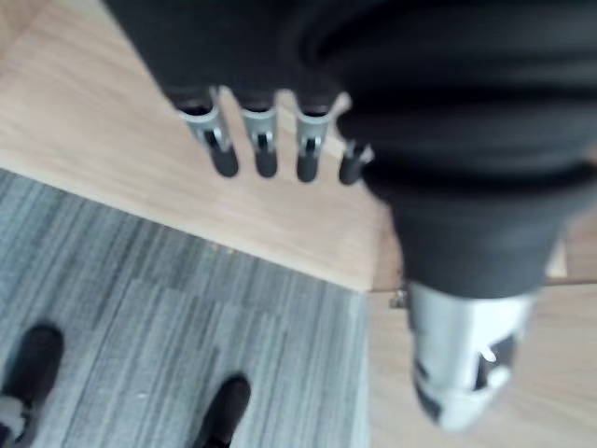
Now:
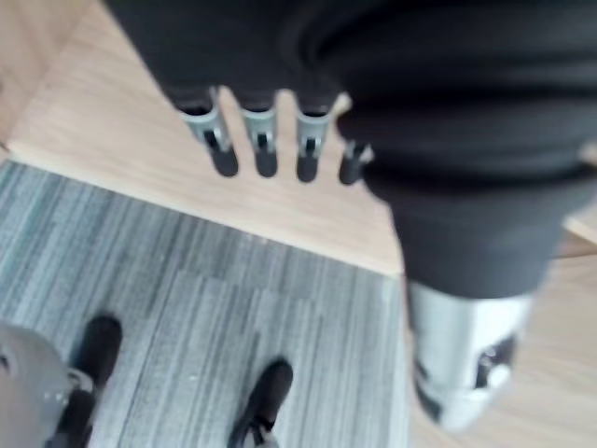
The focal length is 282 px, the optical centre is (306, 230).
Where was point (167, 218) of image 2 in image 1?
[124, 223]
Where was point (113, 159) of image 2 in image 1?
[66, 156]
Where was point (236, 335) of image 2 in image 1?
[193, 350]
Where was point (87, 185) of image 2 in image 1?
[36, 182]
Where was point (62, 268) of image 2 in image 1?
[1, 271]
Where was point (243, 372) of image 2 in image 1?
[198, 390]
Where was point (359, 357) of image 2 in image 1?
[323, 374]
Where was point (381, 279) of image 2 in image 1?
[349, 294]
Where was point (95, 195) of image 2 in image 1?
[45, 194]
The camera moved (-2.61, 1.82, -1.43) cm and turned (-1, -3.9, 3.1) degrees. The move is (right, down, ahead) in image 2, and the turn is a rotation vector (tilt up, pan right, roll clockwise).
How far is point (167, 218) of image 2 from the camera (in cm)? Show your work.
In image 1: (124, 223)
Lens distortion: small
Corrected for the turn = (124, 223) rotated by (1, 3.9, -3.1) degrees = (150, 227)
Disparity in x = 150 − 167 = -17 px
Pixels from centre = 150 − 306 = -156 px
Depth = (focal length × move right − pixels from centre × move ahead) ÷ disparity = (282 × (-2.61) − (-156) × (-1.43)) ÷ (-17) = (-736.02 − 223.08) ÷ (-17) = -959.1 ÷ (-17) = 56.4 cm
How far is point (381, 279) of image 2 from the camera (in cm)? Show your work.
In image 1: (349, 294)
Lens distortion: small
Corrected for the turn = (349, 294) rotated by (1, 3.9, -3.1) degrees = (372, 287)
Disparity in x = 372 − 381 = -9 px, too small to triangulate
Depth ≈ 75.1 cm
